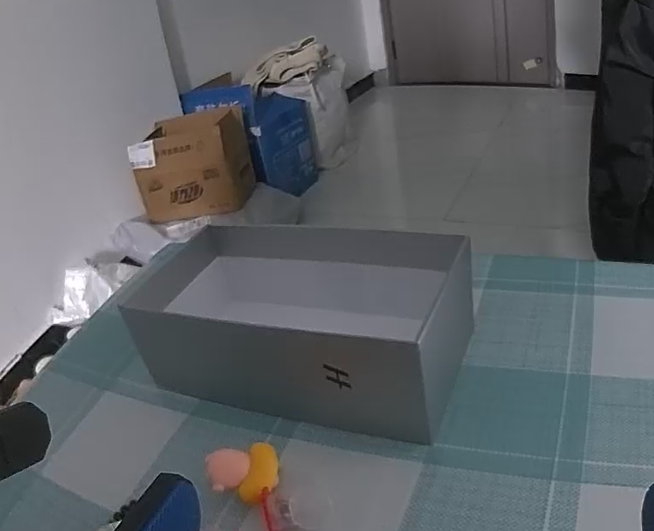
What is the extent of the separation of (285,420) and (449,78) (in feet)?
8.038

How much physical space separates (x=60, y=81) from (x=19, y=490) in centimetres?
106.9

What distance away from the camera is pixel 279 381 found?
255 millimetres

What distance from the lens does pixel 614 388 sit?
9.18 inches

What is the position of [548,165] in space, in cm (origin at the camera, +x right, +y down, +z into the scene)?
(65.2, -31.4, 147.7)

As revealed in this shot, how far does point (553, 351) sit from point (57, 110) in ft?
3.848

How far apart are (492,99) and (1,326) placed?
200.6 cm

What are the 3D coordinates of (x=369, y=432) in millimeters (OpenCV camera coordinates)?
(19, 81, 248)

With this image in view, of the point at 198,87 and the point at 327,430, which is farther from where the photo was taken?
the point at 198,87

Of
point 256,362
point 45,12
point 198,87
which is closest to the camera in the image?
point 256,362

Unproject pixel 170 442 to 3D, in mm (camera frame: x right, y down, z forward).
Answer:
(-89, 94, 272)

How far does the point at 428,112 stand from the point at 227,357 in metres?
1.989

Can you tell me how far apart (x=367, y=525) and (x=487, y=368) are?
0.111 m

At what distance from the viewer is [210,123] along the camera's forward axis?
3.910 feet

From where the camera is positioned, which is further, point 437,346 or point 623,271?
point 623,271

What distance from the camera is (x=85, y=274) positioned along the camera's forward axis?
1114 mm

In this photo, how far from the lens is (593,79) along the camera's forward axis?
209.8cm

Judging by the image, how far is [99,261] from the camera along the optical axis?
1.201 meters

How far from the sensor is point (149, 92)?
4.289 ft

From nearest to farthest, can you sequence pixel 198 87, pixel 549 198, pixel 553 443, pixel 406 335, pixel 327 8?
1. pixel 553 443
2. pixel 406 335
3. pixel 549 198
4. pixel 198 87
5. pixel 327 8

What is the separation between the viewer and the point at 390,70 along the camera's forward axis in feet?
8.321

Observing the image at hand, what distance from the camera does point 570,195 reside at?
50.94 inches

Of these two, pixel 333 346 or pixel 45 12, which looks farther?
pixel 45 12
